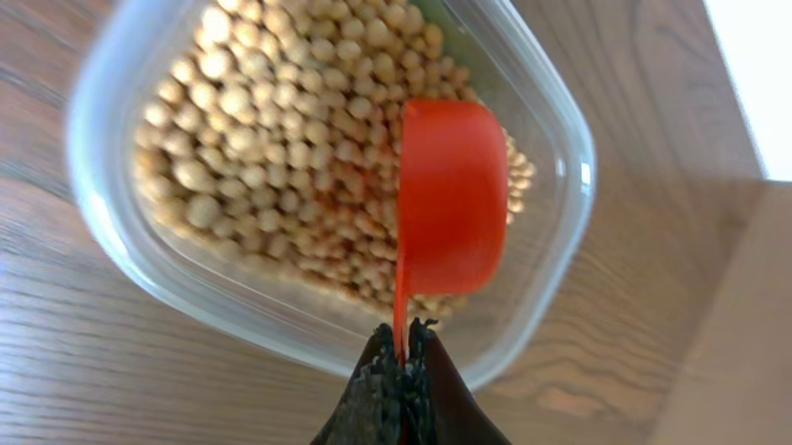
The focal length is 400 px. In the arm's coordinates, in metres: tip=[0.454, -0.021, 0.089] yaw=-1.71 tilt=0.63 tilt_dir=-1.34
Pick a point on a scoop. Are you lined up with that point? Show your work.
Scoop: at (452, 168)
Where the gripper would land if it went straight down: (305, 293)
Gap right in the image ≈ 0.021 m
Gap up in the image ≈ 0.045 m
Image right, in the arm's axes = (cos(yaw), sin(yaw)) = (cos(-1.71), sin(-1.71)) = (-0.139, -0.990)
Image up, in the arm's axes = (-sin(yaw), cos(yaw)) = (0.990, -0.139)
Move = gap right × image right + gap up × image up = 0.021 × (-0.139, -0.990) + 0.045 × (0.990, -0.139) = (0.042, -0.027) m
Goal = tip + move = (0.454, -0.021) + (0.042, -0.027) = (0.496, -0.048) m
Length of the move = √(0.042² + (-0.027)²) = 0.050 m
Lined up (within 0.02 m)? 0.050 ≥ 0.02, so no
